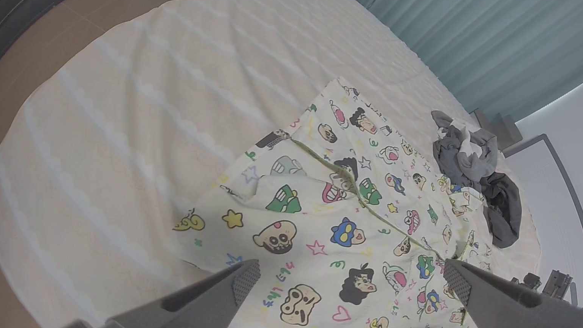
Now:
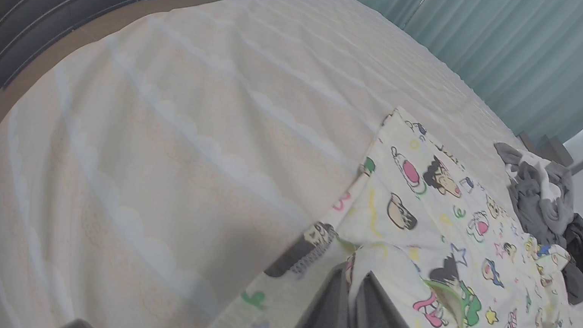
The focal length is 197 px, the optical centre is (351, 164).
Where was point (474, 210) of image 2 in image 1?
[387, 144]
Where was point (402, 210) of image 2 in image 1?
[329, 132]
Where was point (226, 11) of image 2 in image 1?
[220, 2]
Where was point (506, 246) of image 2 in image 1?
[416, 175]
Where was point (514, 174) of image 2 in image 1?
[443, 134]
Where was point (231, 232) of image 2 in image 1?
[242, 130]
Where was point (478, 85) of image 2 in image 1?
[437, 62]
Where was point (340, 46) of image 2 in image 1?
[304, 30]
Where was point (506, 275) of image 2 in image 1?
[410, 191]
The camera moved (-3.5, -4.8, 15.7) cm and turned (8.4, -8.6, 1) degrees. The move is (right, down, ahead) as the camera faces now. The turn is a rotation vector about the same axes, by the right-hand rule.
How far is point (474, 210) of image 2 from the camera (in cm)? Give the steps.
Match in image 1: (387, 144)
Lens distortion: too large to triangulate
Depth by eye ≈ 25.3 cm
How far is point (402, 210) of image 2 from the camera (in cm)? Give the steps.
Match in image 1: (329, 132)
Lens distortion: small
With the camera's turn undone = (329, 132) rotated by (-8.4, 8.6, -1) degrees = (359, 161)
Shift in y = 161 − 210 = -49 px
Pixels from centre = 161 − 164 = -3 px
Depth = (focal length × move down − pixels from centre × move ahead) / shift = (197 × (-4.8) − (-3) × 15.7) / (-49) = (-945.6 − (-47.1)) / (-49) = -898.5 / (-49) = 18.3 cm
